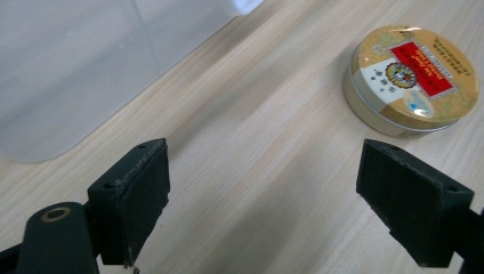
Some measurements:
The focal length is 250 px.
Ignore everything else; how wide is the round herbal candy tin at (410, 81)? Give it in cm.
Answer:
About 6.7 centimetres
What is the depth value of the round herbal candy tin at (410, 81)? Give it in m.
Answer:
About 0.138 metres
